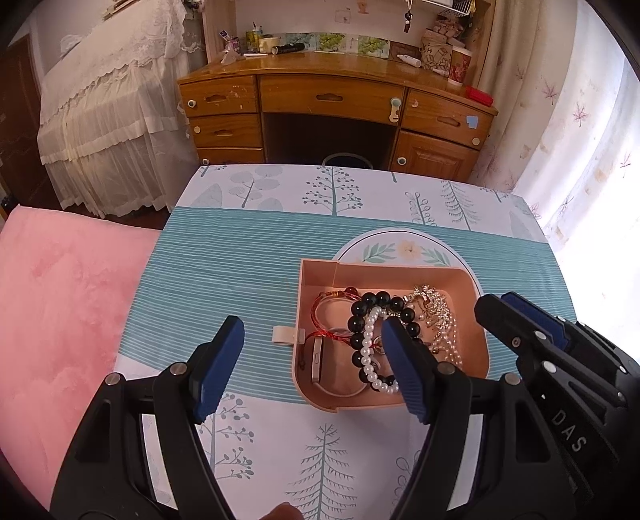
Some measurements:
Estimate, in the real 3D scene, the distance from the spot at (172, 352) to the spot at (125, 195).
(A) 624.7 cm
(B) 223.5 cm
(C) 373.7 cm
(D) 133.7 cm
Answer: D
Estimate, in the real 3D scene, the distance from the spot at (257, 281) to the spot at (289, 303).
(A) 4.5 cm
(B) 8.5 cm
(C) 1.2 cm
(D) 2.3 cm
Answer: A
Estimate, in the real 3D scene, the distance from the spot at (407, 296) to the spot at (166, 148).
(A) 58.8 cm
(B) 31.9 cm
(C) 108.3 cm
Answer: C
Say the depth of the spot at (166, 148).
(A) 86.2 cm
(B) 42.1 cm
(C) 60.3 cm
Answer: A
How far away does the spot at (257, 281) sit from the point where this was shot?
(A) 26.7 cm
(B) 14.7 cm
Answer: A
